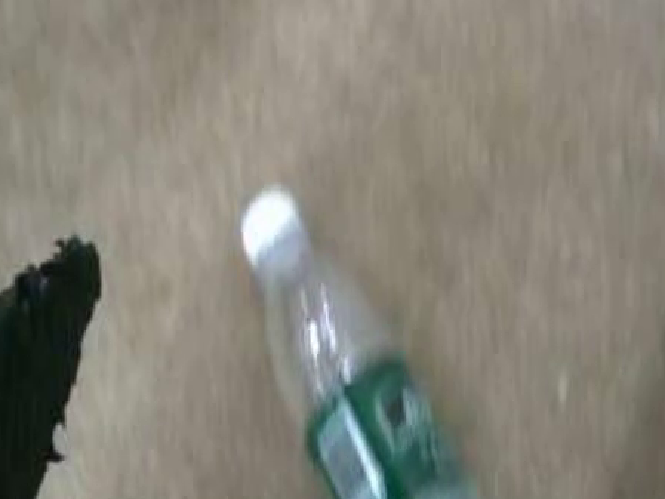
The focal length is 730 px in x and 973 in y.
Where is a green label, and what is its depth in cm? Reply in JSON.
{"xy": [381, 453], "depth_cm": 31.8}
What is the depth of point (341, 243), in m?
0.410
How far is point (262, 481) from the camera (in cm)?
37.4
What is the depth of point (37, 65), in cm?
46.3
